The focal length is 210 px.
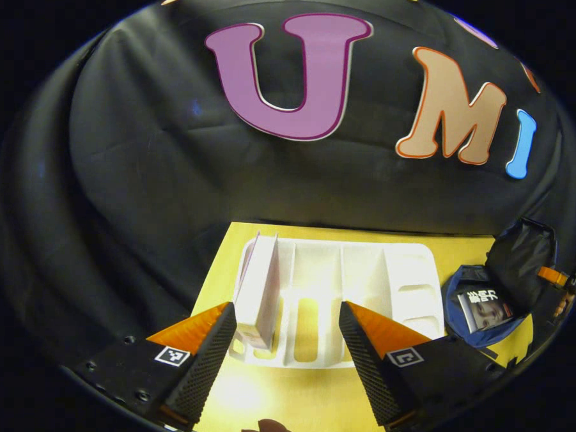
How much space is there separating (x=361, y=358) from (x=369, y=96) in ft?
1.468

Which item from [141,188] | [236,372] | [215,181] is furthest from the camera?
[215,181]

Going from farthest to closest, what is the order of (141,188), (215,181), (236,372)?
(215,181) → (141,188) → (236,372)

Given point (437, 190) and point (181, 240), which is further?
point (181, 240)

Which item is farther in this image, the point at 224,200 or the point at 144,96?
the point at 224,200

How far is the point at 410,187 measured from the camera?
45.8cm

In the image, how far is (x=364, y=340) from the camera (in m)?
0.085

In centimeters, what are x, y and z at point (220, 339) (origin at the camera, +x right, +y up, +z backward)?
(-4.0, -8.2, -9.6)

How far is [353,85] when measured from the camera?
0.308 meters

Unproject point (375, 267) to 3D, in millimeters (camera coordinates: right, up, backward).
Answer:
(180, -119, -380)

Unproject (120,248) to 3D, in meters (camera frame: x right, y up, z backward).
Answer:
(-0.495, -0.104, -0.447)

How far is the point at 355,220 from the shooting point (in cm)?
59.3

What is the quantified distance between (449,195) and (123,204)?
2.948ft

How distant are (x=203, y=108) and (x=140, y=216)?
364 millimetres

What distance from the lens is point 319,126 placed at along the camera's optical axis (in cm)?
33.1

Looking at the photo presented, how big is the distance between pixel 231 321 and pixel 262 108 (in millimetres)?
422

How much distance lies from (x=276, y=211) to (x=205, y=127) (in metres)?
0.339

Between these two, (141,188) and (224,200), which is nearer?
(141,188)

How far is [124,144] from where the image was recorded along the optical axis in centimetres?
35.3

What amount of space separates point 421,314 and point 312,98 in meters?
0.447

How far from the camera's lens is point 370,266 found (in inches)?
15.34

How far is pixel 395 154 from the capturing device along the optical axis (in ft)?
1.313

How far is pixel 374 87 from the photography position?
30.2 centimetres
